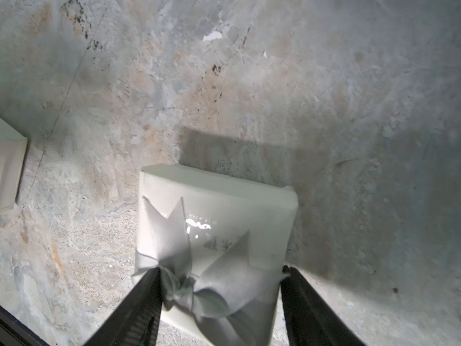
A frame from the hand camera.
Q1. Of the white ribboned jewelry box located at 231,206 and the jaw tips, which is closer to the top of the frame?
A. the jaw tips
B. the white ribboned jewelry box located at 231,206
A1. B

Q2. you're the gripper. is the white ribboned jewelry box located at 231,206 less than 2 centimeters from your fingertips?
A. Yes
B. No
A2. B

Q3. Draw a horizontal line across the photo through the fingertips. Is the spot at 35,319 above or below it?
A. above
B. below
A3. B

